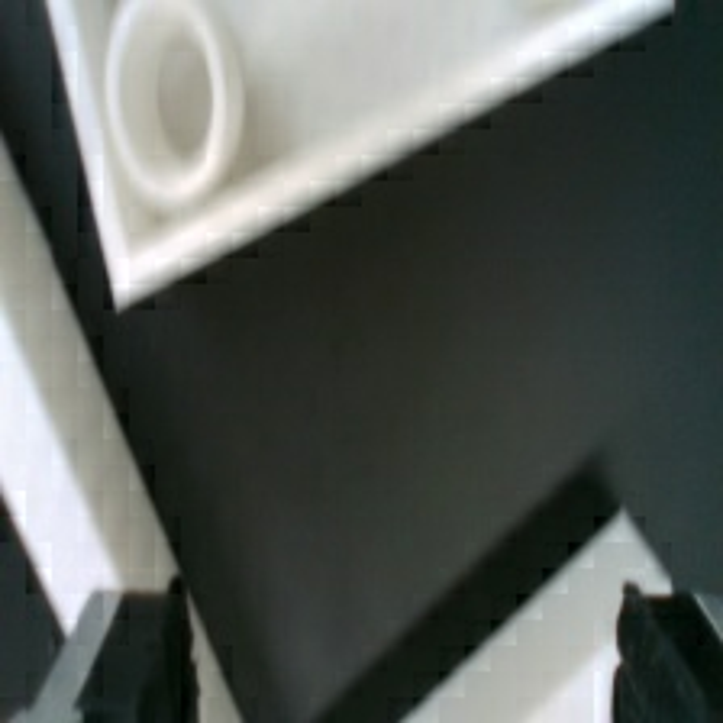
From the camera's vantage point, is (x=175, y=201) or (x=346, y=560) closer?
(x=175, y=201)

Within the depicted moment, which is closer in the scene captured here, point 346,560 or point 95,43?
point 95,43

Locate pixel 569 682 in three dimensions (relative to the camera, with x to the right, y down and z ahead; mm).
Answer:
(68, 62, 173)

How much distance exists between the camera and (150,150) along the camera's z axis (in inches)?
6.21

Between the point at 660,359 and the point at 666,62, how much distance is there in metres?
0.06

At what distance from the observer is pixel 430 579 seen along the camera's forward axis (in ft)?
0.64

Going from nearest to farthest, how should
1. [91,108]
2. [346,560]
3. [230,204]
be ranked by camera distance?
[91,108], [230,204], [346,560]

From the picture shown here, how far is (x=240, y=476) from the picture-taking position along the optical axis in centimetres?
18.7

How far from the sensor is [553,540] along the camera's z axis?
19.6 centimetres

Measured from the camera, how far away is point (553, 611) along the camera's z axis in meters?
0.19

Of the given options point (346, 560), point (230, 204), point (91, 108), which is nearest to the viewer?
point (91, 108)

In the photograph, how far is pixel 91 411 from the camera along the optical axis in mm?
169

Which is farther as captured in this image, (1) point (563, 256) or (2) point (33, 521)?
(1) point (563, 256)

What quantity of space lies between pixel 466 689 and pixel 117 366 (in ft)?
0.47

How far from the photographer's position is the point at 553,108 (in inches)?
6.86

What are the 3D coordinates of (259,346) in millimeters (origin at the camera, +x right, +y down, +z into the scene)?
(-38, -2, 180)

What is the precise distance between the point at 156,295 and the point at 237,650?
3.19 inches

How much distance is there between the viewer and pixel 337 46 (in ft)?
0.54

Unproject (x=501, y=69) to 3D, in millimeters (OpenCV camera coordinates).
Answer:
(45, -53, 170)

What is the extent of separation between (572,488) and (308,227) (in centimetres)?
11.3

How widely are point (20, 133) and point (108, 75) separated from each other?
0.05m

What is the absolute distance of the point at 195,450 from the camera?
184 millimetres
